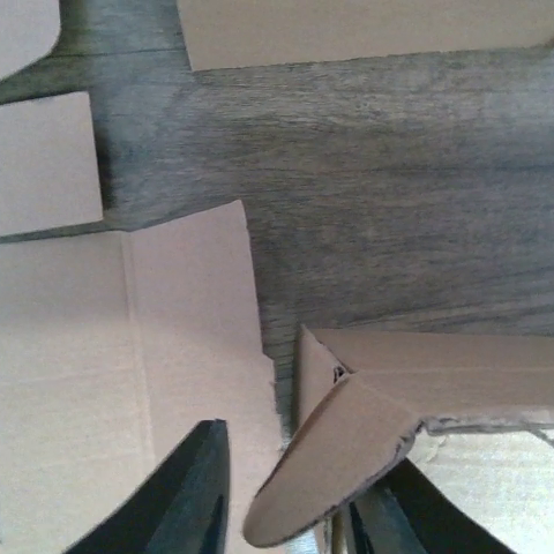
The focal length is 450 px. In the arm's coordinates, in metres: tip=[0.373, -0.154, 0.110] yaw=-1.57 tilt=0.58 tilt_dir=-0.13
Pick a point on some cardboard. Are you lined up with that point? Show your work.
Cardboard: at (230, 34)
Where the gripper would land: (271, 406)
Error right in the picture ≈ -0.015 m
Error up in the picture ≈ 0.147 m
Picture right, in the arm's axes = (cos(yaw), sin(yaw)) = (cos(-1.57), sin(-1.57)) = (0.001, -1.000)
Picture up, in the arm's axes = (-sin(yaw), cos(yaw)) = (1.000, 0.001)
Move = error right × picture right + error up × picture up = -0.015 × (0.001, -1.000) + 0.147 × (1.000, 0.001) = (0.147, 0.015) m
Goal = tip + move = (0.373, -0.154) + (0.147, 0.015) = (0.520, -0.139) m
Length of the move = √(0.147² + 0.015²) = 0.148 m
Lined up (within 0.02 m)? 0.148 ≥ 0.02, so no
